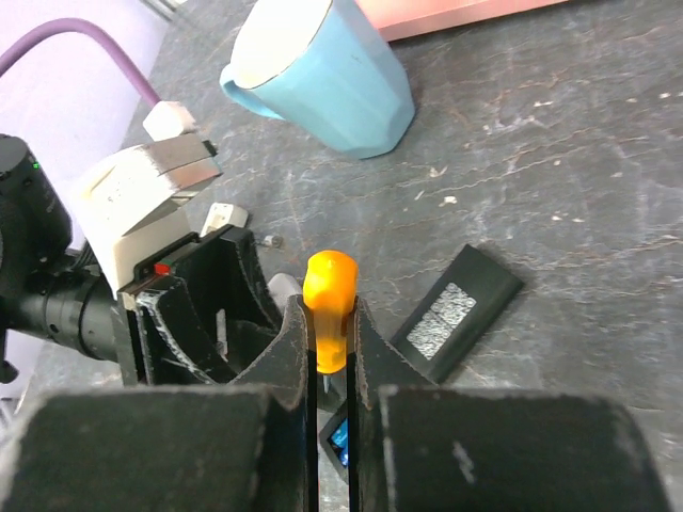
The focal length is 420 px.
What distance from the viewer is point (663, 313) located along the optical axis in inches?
7.04

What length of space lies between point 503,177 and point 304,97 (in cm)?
12.4

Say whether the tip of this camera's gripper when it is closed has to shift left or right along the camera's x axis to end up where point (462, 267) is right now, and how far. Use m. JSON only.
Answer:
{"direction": "right", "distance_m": 0.069}

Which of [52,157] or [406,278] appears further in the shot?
[52,157]

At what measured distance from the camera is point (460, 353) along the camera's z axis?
215 mm

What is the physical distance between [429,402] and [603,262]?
20.4 centimetres

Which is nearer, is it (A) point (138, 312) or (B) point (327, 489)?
(A) point (138, 312)

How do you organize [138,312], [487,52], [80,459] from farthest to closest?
1. [487,52]
2. [138,312]
3. [80,459]

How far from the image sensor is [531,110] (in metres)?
0.246

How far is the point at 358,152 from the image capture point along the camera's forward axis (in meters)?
0.294

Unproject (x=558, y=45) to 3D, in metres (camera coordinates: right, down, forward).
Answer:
(0.132, -0.127, 0.248)

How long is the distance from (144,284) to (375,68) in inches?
6.85

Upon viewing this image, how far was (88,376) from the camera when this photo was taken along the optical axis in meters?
0.493

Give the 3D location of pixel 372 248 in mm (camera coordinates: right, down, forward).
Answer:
(23, -6, 288)

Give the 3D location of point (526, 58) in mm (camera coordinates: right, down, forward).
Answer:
(117, -124, 259)

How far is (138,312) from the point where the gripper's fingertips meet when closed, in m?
0.088

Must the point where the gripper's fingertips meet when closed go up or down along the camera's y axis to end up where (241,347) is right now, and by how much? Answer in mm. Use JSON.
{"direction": "down", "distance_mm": 38}

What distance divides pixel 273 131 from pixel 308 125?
0.522ft

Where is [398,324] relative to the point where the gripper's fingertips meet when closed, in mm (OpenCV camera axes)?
(39, 24, 108)

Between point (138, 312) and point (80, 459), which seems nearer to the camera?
point (80, 459)

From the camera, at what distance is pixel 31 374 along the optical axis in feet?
1.989

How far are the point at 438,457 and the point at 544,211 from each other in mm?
221

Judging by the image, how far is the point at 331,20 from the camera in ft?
0.696

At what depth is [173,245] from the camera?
0.702 feet

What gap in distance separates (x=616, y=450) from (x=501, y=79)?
0.919ft

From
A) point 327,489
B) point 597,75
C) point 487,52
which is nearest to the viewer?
point 597,75

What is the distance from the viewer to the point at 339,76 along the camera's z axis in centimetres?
23.1
